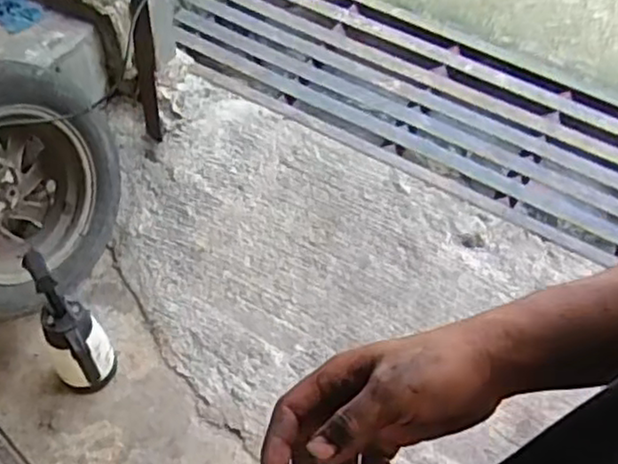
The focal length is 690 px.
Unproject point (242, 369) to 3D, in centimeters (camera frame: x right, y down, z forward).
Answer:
(-14.7, 30.2, 150.9)

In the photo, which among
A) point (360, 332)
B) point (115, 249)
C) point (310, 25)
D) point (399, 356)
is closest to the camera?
point (399, 356)

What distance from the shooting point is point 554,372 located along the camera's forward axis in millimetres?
446

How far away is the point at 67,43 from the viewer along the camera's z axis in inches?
65.75

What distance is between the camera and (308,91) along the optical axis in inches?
71.76

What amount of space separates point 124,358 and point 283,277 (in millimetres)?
406

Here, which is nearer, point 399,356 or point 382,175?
point 399,356

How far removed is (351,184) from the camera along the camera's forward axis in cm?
167.4

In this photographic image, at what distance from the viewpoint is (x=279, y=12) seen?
6.513 ft

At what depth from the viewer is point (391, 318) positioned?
5.038 feet

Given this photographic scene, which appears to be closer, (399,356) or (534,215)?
(399,356)

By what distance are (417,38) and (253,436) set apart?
1.154 metres

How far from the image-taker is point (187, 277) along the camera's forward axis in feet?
5.284

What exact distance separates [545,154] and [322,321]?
2.318 ft

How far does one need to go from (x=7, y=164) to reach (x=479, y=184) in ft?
3.664

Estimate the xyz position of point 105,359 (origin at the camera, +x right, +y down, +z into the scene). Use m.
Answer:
(-0.457, 0.287, 1.505)

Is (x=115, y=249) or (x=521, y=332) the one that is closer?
(x=521, y=332)

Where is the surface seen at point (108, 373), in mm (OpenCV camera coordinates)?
(-444, 315, 1490)

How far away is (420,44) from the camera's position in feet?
6.326

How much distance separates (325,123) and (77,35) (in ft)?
2.199

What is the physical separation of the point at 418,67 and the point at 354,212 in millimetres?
508

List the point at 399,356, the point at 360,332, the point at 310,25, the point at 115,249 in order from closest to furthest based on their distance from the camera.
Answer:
the point at 399,356
the point at 360,332
the point at 115,249
the point at 310,25

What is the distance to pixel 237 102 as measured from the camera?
5.838 ft
